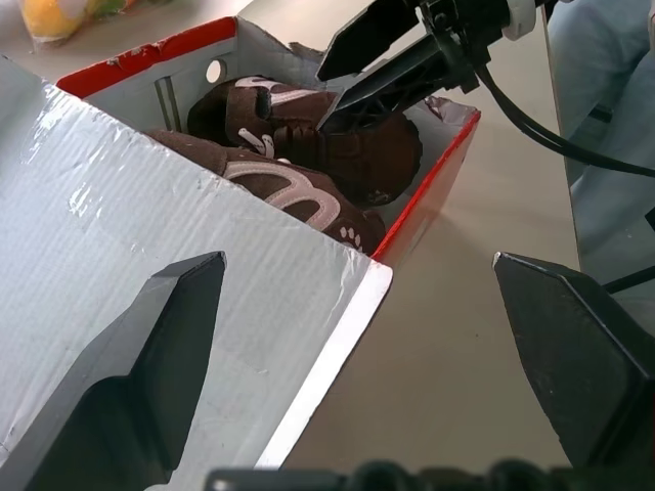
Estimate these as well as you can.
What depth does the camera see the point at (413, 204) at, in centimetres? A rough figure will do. 16 centimetres.
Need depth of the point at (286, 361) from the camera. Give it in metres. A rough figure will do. 0.12 metres.
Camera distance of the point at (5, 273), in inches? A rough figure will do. 6 inches.
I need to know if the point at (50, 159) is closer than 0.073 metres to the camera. No.
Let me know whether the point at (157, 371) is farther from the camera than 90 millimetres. No.
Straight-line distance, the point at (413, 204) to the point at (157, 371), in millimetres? 122 millimetres.
